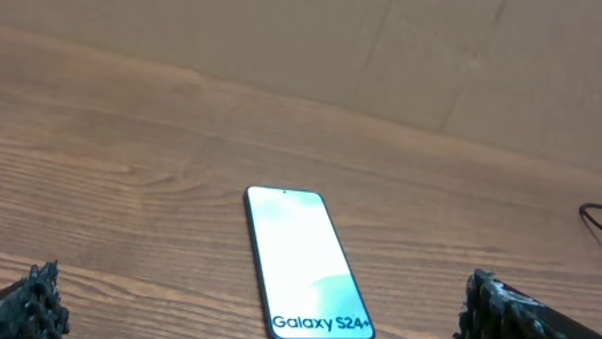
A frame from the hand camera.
Taking 10 inches as the threshold, is the surface at column 435, row 270 beyond it from the camera? yes
Please identify which of the surface at column 569, row 41 and the surface at column 398, row 205 is nearest the camera. surface at column 398, row 205
Given the surface at column 420, row 88 and the surface at column 0, row 247, return the one closer to the camera. surface at column 0, row 247
Estimate how far from the lens the surface at column 254, row 9 is. [inches] Just the number. 21.9
Give the depth of the surface at column 137, row 164 relative to the camera. [inches] Just the number. 15.3
I want to know how far the surface at column 420, row 88 is from the surface at column 137, row 164. [inches] Just the number. 16.4
